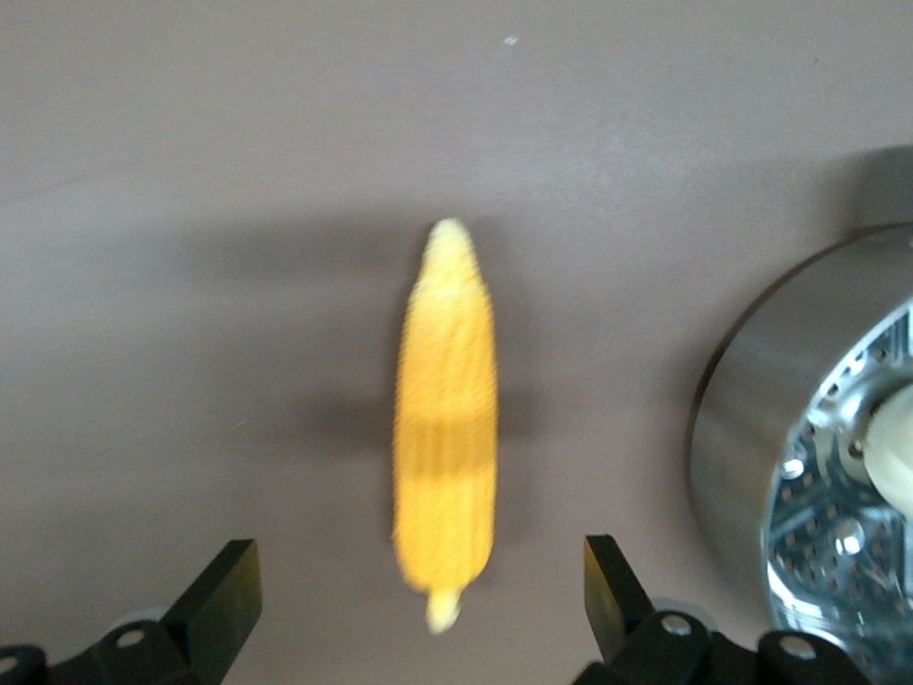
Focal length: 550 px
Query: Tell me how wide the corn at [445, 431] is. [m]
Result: 0.047 meters
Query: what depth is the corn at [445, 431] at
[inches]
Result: 9.7 inches
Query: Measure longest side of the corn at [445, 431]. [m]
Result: 0.210 meters
